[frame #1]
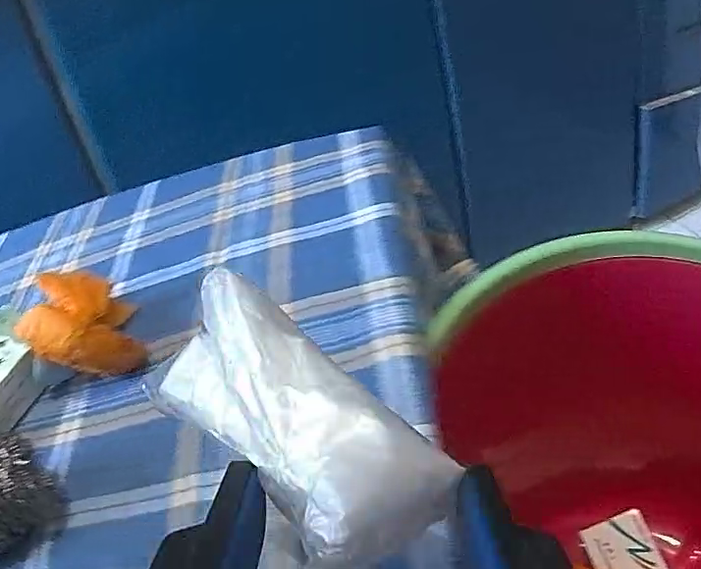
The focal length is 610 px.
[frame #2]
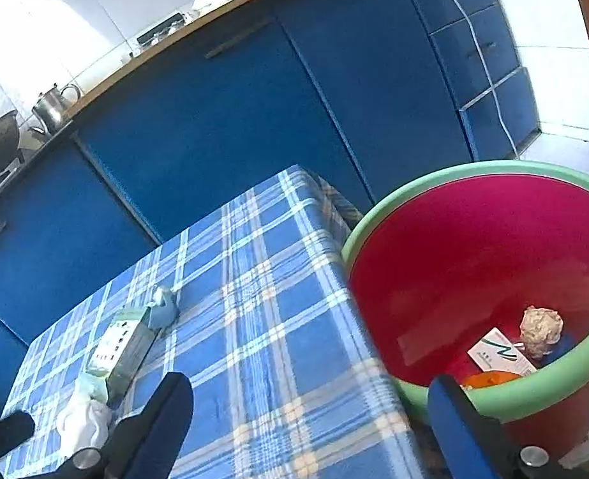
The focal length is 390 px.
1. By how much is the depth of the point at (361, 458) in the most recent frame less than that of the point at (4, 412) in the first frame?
9.1 cm
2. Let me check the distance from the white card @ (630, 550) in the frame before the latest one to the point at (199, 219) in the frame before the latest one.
37.6 cm
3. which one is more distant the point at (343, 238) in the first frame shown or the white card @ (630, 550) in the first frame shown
the white card @ (630, 550) in the first frame shown
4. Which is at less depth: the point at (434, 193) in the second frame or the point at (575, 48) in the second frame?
the point at (434, 193) in the second frame
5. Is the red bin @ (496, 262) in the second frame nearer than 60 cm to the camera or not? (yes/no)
yes
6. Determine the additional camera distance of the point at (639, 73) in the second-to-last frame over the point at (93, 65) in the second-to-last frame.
31.4 cm
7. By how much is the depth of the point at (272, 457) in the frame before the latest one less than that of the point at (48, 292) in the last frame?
57.1 cm
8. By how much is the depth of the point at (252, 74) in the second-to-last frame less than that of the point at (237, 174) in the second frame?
12.2 cm
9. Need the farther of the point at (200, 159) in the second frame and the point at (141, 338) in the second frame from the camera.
the point at (200, 159) in the second frame
